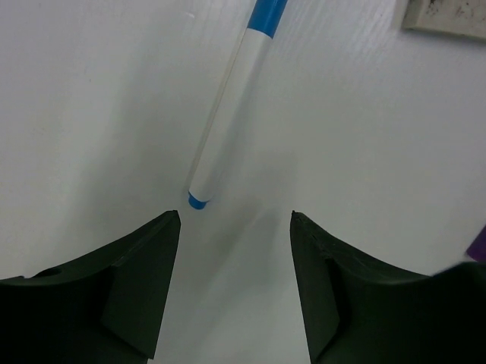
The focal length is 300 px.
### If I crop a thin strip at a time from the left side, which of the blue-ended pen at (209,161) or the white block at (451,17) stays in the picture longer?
the white block

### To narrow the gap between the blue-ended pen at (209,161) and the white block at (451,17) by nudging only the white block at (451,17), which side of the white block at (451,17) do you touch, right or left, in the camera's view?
right

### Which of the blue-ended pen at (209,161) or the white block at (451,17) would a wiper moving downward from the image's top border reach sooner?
the white block

